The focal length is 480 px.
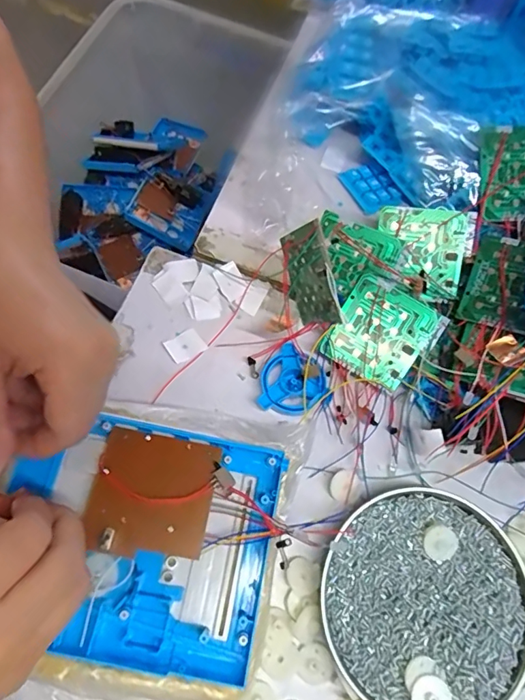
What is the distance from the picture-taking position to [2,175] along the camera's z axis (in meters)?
0.29

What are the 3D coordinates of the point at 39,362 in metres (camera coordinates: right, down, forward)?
(-0.109, 0.006, 0.232)

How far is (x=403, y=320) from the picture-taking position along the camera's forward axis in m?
0.36

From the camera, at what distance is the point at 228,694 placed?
0.27m

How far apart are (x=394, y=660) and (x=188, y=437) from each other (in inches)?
7.36

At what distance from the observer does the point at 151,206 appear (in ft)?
3.03

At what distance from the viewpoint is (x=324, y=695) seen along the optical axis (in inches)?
11.82

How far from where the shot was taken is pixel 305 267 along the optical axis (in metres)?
0.35

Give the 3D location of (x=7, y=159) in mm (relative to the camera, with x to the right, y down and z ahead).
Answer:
(-158, -118, 295)

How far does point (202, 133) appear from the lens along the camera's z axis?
3.636 feet

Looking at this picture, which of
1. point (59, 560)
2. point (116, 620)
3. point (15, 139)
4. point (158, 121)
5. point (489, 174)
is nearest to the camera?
point (59, 560)

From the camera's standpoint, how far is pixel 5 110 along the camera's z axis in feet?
1.03

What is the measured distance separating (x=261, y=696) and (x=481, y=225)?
0.37m

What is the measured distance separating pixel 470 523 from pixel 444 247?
209mm

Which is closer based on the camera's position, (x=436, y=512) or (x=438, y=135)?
(x=436, y=512)

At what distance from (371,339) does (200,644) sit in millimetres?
234

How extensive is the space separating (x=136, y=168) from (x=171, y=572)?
2.797 feet

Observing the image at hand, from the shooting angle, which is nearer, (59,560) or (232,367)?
(59,560)

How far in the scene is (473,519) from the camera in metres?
0.33

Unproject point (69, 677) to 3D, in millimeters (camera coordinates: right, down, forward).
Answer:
(-105, 178, 258)

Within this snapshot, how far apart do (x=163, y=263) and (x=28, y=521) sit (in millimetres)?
232

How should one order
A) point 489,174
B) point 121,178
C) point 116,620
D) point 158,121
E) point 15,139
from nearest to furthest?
point 116,620
point 15,139
point 489,174
point 121,178
point 158,121

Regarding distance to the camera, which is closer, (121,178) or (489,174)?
(489,174)
